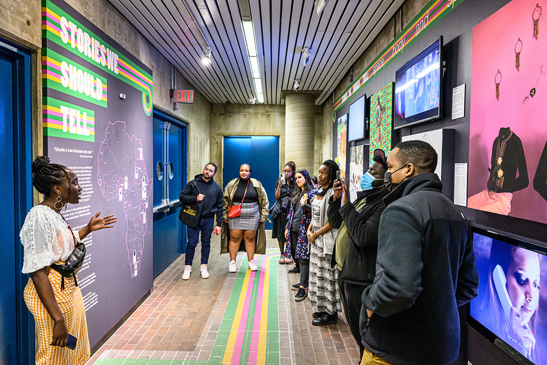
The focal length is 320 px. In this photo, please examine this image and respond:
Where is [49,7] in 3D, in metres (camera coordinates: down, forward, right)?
(-1.24, 2.23, -1.58)

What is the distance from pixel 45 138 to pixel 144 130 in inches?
70.8

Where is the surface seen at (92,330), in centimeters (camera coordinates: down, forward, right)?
(129, 275, -158)

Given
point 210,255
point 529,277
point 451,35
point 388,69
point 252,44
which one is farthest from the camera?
point 210,255

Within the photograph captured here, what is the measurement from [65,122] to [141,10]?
179 centimetres

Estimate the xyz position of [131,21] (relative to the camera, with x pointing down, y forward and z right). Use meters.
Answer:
(-1.91, 3.75, -1.69)

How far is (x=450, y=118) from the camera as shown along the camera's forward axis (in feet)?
7.98

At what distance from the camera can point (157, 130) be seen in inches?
204

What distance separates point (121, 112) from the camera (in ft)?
11.0

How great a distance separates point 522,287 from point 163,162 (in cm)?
508

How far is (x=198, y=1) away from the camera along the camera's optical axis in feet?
10.9

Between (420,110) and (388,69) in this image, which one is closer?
(420,110)

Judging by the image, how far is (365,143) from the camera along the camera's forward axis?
468 cm

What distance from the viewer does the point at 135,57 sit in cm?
367

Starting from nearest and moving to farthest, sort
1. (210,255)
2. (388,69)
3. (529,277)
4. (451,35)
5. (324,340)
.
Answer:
(529,277) → (451,35) → (324,340) → (388,69) → (210,255)

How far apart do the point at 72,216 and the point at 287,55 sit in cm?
394

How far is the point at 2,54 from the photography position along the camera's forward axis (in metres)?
2.03

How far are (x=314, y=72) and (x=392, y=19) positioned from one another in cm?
240

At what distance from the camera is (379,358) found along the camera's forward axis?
150 centimetres

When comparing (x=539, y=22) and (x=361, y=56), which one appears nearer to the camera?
(x=539, y=22)

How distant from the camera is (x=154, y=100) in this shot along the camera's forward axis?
4.65 m

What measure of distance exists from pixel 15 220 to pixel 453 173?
3.14 m
